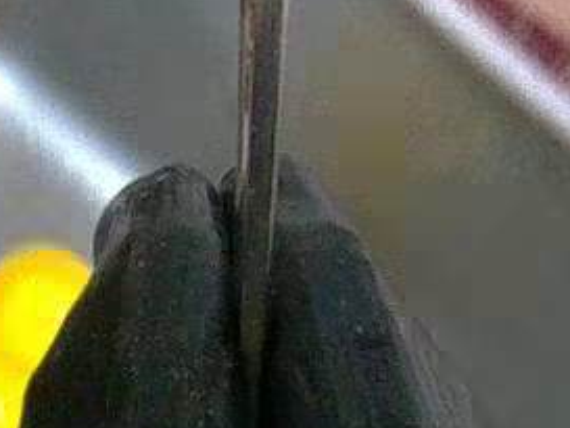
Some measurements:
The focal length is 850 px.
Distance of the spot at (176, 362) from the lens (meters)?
0.061 meters.
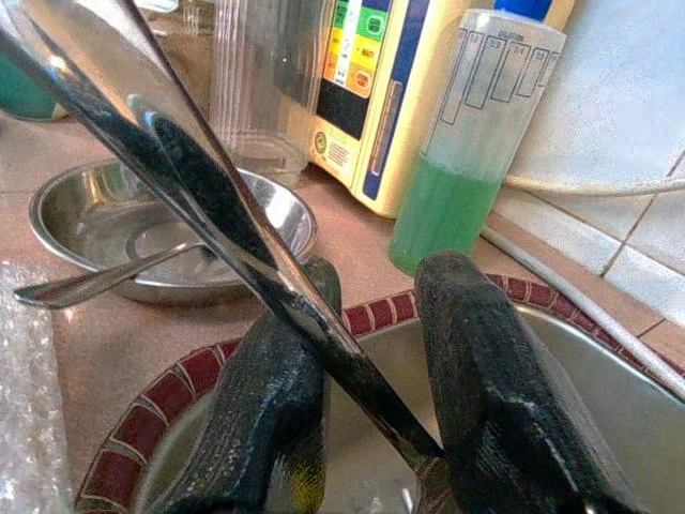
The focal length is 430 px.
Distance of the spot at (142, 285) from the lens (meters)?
0.211 meters.
